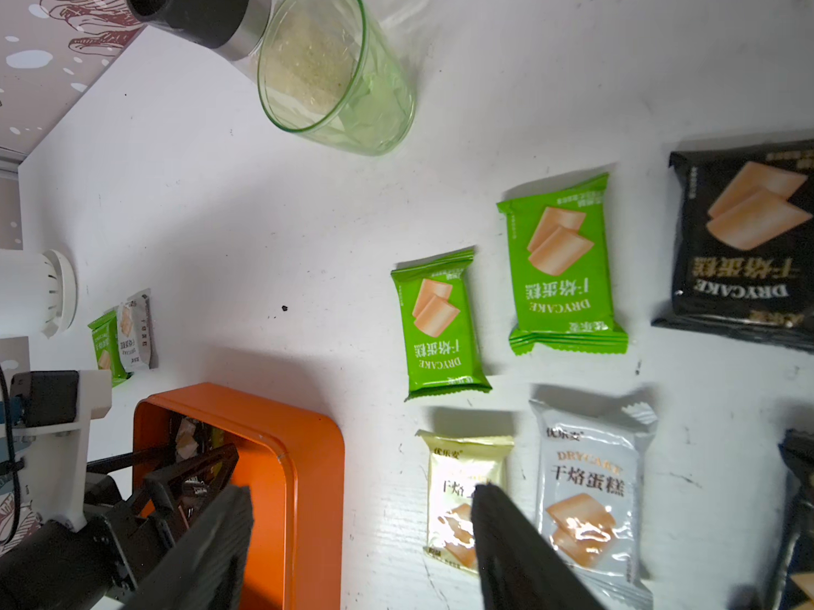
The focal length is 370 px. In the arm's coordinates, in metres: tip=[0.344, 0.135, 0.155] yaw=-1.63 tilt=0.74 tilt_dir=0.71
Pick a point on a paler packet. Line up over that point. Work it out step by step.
Paler packet: at (592, 450)
Spot straight below the gripper: (491, 396)
Offset right in the picture ~ 0.051 m
Offset up in the picture ~ -0.016 m
Picture right, in the arm's axes = (cos(yaw), sin(yaw)) = (cos(-1.63), sin(-1.63)) = (-0.059, -0.998)
Picture up, in the arm's axes = (-sin(yaw), cos(yaw)) = (0.998, -0.059)
Move = offset right * picture right + offset up * picture up = 0.051 * (-0.059, -0.998) + (-0.016) * (0.998, -0.059) = (-0.019, -0.050) m
Goal = tip + move = (0.344, 0.135) + (-0.019, -0.050) = (0.325, 0.085) m
Length of the move = sqrt((-0.019)**2 + (-0.050)**2) = 0.053 m
Already lined up (within 0.02 m)? 0.053 >= 0.02, so no
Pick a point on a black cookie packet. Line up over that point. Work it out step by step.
Black cookie packet: at (760, 192)
Spot straight below the gripper: (491, 396)
Offset right in the picture ~ 0.110 m
Offset up in the picture ~ 0.093 m
Picture right, in the arm's axes = (cos(yaw), sin(yaw)) = (cos(-1.63), sin(-1.63)) = (-0.059, -0.998)
Picture up, in the arm's axes = (-sin(yaw), cos(yaw)) = (0.998, -0.059)
Move = offset right * picture right + offset up * picture up = 0.110 * (-0.059, -0.998) + 0.093 * (0.998, -0.059) = (0.086, -0.115) m
Goal = tip + move = (0.344, 0.135) + (0.086, -0.115) = (0.430, 0.020) m
Length of the move = sqrt(0.086**2 + (-0.115)**2) = 0.144 m
Already lined up (within 0.02 m)? 0.144 >= 0.02, so no
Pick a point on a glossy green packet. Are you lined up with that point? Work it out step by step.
Glossy green packet: at (555, 224)
Spot straight below the gripper: (491, 396)
Offset right in the picture ~ 0.037 m
Offset up in the picture ~ 0.088 m
Picture right, in the arm's axes = (cos(yaw), sin(yaw)) = (cos(-1.63), sin(-1.63)) = (-0.059, -0.998)
Picture up, in the arm's axes = (-sin(yaw), cos(yaw)) = (0.998, -0.059)
Move = offset right * picture right + offset up * picture up = 0.037 * (-0.059, -0.998) + 0.088 * (0.998, -0.059) = (0.086, -0.042) m
Goal = tip + move = (0.344, 0.135) + (0.086, -0.042) = (0.430, 0.093) m
Length of the move = sqrt(0.086**2 + (-0.042)**2) = 0.096 m
Lined up (within 0.02 m)? 0.096 >= 0.02, so no
